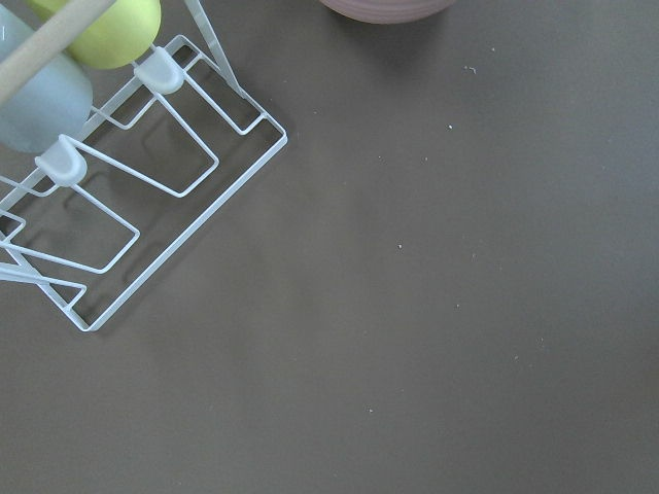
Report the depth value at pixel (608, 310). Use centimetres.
37.9
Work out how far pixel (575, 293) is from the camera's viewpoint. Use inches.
15.0
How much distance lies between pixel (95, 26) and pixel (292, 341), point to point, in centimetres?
25.6
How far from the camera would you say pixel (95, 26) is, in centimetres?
29.7
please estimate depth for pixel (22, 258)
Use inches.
15.4
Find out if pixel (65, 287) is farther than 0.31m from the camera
Yep.
